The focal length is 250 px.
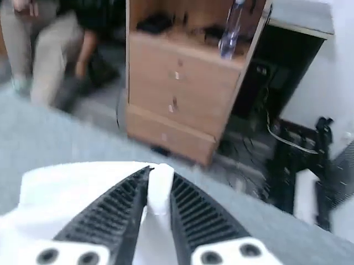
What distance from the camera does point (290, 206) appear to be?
93.1 cm

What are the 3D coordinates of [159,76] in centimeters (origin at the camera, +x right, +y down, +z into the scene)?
(-5.6, -21.3, 102.6)

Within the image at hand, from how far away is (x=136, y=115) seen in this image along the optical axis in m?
1.200

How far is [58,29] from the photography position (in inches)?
48.85

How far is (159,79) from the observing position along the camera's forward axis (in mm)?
1036

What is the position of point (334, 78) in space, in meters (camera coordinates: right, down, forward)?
(0.704, -0.221, 1.106)

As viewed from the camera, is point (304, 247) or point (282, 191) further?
point (282, 191)

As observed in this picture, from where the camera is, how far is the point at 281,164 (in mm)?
1153

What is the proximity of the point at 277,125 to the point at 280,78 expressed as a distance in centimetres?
27.7

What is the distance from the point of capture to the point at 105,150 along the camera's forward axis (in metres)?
0.438

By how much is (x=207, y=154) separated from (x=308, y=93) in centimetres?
56.7

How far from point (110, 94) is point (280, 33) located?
3.396 ft

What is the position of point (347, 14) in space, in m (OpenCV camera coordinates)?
(0.699, -0.459, 0.999)

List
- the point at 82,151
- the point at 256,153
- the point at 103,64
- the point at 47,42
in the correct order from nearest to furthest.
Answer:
the point at 82,151
the point at 47,42
the point at 256,153
the point at 103,64

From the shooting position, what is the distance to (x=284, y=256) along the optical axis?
0.345 metres

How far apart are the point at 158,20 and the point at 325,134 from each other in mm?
856

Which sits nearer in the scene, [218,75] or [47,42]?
[218,75]

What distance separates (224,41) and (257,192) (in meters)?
0.715

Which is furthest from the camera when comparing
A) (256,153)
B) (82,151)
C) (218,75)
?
(256,153)

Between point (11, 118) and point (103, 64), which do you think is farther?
point (103, 64)

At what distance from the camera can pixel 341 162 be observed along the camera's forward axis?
0.900 metres

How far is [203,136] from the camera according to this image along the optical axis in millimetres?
1129

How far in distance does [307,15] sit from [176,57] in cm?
54.8
